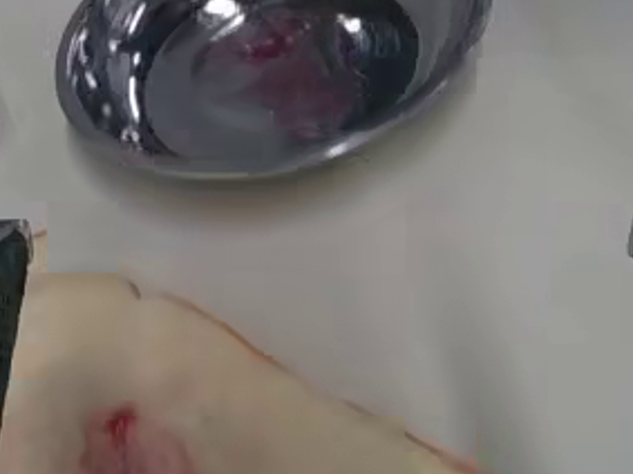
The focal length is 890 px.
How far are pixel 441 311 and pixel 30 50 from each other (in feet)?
0.643

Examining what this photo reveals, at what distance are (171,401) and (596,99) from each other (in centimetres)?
14.9

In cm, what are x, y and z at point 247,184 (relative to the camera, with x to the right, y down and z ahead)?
(-2.1, -1.6, 26.3)

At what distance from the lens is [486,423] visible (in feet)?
0.669

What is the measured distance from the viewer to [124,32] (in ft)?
0.980

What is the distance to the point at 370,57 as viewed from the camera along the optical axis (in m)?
0.283

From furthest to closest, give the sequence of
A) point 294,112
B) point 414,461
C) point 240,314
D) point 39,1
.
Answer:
point 39,1 > point 294,112 > point 240,314 > point 414,461

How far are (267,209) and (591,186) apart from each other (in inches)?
3.53

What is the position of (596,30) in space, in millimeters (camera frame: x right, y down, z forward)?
(88, -65, 278)

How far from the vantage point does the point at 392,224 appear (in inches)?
9.63

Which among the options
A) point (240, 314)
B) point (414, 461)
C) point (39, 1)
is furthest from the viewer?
point (39, 1)

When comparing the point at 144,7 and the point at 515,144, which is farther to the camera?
the point at 144,7

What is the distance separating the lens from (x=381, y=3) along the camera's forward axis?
29.2 cm

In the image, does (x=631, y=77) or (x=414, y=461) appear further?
(x=631, y=77)

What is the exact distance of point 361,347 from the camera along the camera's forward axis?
22.2 cm

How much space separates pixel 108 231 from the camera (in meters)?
0.262

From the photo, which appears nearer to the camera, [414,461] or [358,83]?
[414,461]

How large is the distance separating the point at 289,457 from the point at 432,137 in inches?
4.26

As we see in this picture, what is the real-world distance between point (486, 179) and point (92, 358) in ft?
0.383

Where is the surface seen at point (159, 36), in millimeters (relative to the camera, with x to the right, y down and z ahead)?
(-55, -71, 305)

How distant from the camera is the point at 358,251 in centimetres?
24.1

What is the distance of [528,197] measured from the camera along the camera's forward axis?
0.242 m
